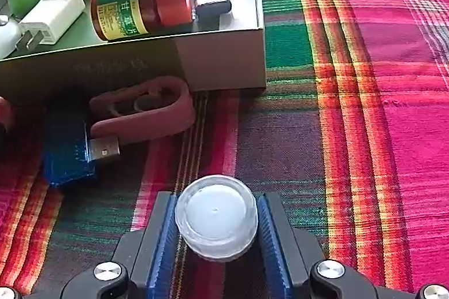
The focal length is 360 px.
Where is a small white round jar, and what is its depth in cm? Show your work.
Position in the image: (216, 225)
Edge pixels: (216, 175), (216, 261)
Apparent span = 261 - 175 = 86 px
Physical span ~ 2.8 cm
Distance = focal length * physical span / apparent span = 360 * 2.8 / 86 = 11.7 cm
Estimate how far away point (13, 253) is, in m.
0.130
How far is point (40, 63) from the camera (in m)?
0.160
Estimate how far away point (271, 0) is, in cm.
21.6
